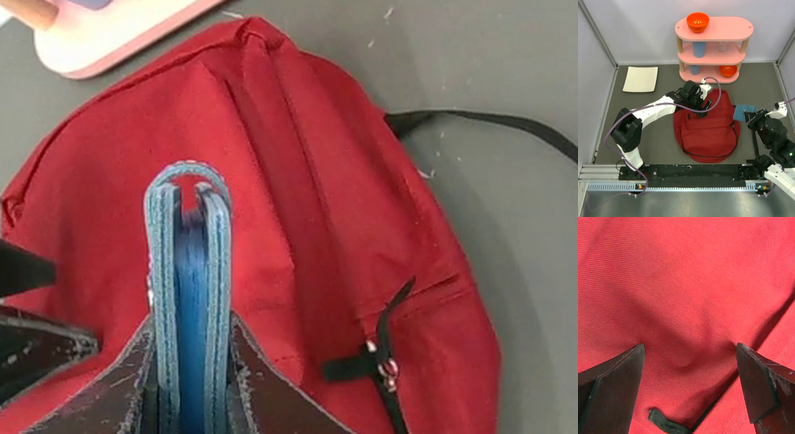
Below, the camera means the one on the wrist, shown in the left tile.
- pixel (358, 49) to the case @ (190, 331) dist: 358 mm
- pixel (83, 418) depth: 82 mm
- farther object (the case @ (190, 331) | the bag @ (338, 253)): The bag
